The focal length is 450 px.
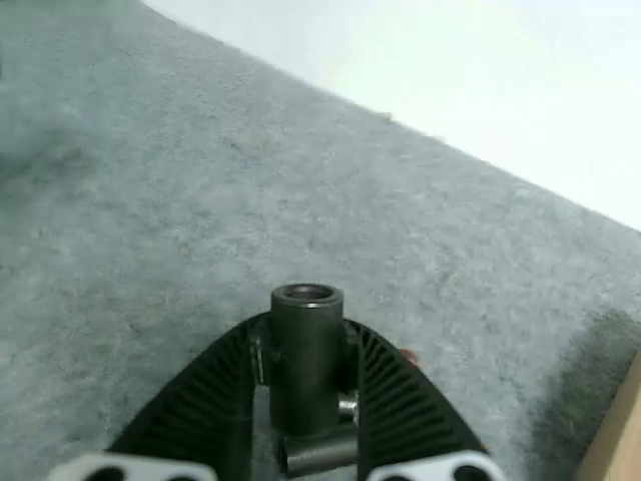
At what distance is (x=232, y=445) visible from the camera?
82 millimetres

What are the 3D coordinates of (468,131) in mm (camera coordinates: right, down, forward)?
(132, -106, 439)

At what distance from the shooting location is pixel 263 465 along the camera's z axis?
0.188 m

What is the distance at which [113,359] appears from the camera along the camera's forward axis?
0.690 ft

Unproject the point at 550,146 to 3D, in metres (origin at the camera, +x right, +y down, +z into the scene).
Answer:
(0.194, -0.084, 0.404)

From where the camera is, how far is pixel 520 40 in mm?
380

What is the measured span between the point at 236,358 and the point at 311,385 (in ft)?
0.078

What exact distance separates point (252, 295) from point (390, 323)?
0.262ft

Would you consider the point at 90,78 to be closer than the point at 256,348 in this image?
No

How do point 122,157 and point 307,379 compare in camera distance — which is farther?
point 122,157

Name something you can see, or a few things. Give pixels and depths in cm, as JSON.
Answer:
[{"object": "black sleeve", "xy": [305, 351], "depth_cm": 12.0}]

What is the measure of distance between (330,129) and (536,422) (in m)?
0.303

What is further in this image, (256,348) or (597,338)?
(597,338)

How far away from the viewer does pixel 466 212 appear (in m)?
0.364

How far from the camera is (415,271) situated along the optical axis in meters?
0.298

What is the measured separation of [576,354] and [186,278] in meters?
0.232

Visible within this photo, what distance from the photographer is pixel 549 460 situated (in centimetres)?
21.3

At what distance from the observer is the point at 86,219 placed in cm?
27.6
